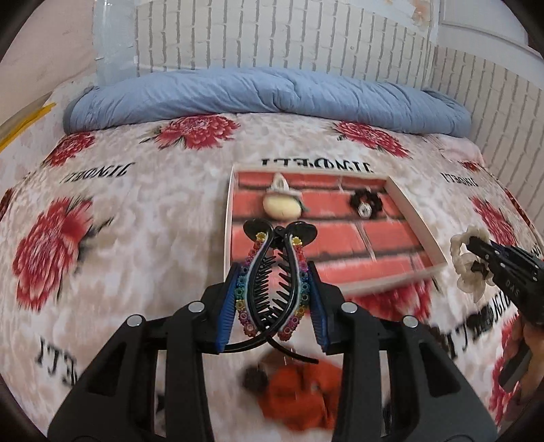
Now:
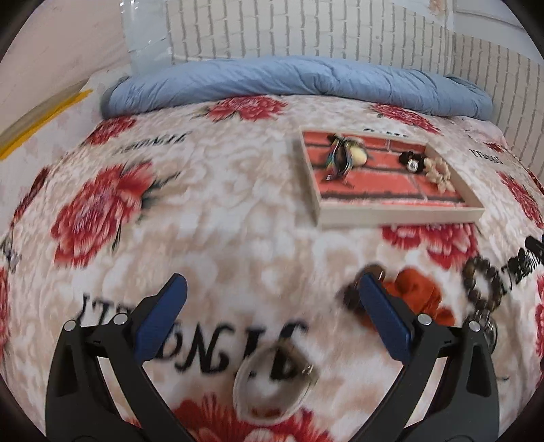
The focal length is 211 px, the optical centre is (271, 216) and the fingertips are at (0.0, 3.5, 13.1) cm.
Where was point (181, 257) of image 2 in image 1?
[106, 317]
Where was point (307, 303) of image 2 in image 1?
[207, 378]
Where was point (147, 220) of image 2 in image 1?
[80, 273]
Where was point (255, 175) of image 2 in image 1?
[177, 229]
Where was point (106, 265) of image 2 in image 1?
[53, 314]
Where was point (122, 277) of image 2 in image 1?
[65, 328]
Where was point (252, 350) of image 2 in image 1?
[160, 409]
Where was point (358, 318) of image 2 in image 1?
[257, 399]
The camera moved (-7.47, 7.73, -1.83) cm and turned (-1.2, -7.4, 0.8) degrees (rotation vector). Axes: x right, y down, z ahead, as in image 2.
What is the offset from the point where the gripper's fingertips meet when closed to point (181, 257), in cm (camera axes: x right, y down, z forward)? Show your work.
In image 1: (106, 317)
Lens distortion: too large to triangulate
Depth ≈ 22.1 cm
Right of the camera ≈ -10.2 cm
Down from the camera ≈ 4.6 cm
From the fingertips = (right, down, depth) - fingertips = (-10.2, 4.6, 22.1) - (0.0, 3.5, 13.1) = (-10.2, 1.1, 9.0) cm
Between the fingers? no
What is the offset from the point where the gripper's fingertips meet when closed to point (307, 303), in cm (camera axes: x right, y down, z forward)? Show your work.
In image 1: (207, 378)
Lens distortion: too large to triangulate
Depth ≈ 18.5 cm
Right of the camera ≈ 3.4 cm
Down from the camera ≈ 8.2 cm
From the fingertips = (right, down, depth) - fingertips = (3.4, 8.2, 18.5) - (0.0, 3.5, 13.1) = (3.4, 4.7, 5.4) cm
Between the fingers? no
